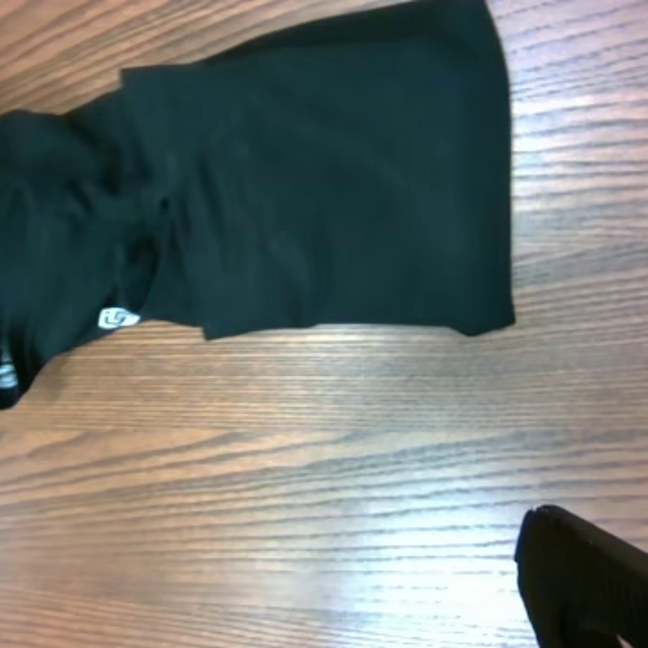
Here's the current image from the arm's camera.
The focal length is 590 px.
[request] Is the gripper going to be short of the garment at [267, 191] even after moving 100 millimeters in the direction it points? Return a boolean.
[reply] True
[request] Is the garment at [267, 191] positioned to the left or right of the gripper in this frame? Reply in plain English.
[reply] With the gripper as reference, the garment at [267, 191] sits to the right.
